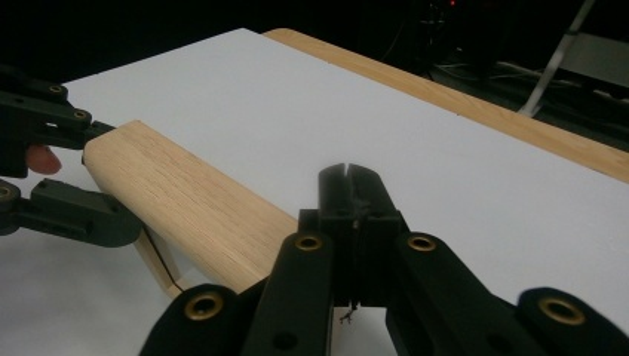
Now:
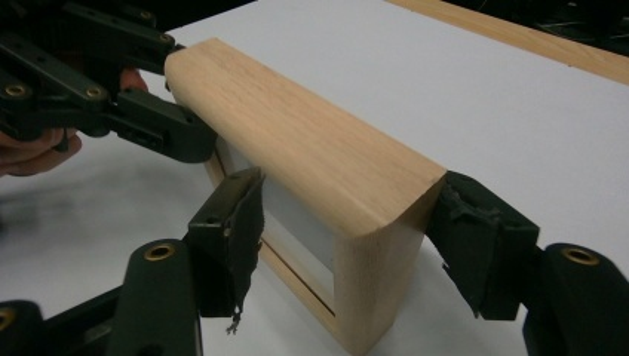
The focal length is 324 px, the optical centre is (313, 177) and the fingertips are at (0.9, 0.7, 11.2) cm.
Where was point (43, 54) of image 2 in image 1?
out of view
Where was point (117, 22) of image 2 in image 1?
[23, 102]
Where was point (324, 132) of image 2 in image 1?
[248, 225]
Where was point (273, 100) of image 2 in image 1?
[199, 191]
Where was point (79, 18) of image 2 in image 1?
out of view
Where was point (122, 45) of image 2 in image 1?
[28, 123]
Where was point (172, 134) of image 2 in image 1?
[96, 223]
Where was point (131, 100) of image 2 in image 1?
[47, 196]
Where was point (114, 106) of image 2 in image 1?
[26, 200]
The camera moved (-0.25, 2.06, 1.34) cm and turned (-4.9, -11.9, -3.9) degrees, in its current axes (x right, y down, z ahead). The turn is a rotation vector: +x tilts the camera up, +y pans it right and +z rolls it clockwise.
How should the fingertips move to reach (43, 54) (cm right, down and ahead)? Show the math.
Same point in image 1: out of view, so can't triangulate
Depth: about 12.6 cm
Right of the camera: about -10.6 cm
Down from the camera: about -4.9 cm
From the fingertips = (right, down, depth) - fingertips = (-10.6, -4.9, 12.6) - (0.9, 0.7, 11.2) = (-11.5, -5.6, 1.4) cm
Between the fingers? no
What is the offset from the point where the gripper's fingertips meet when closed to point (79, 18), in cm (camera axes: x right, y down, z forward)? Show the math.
Same point in image 1: out of view, so can't triangulate
Depth: about 15.0 cm
Right of the camera: about -11.0 cm
Down from the camera: about -7.5 cm
From the fingertips = (right, down, depth) - fingertips = (-11.0, -7.5, 15.0) - (0.9, 0.7, 11.2) = (-11.9, -8.2, 3.8) cm
Between the fingers? no
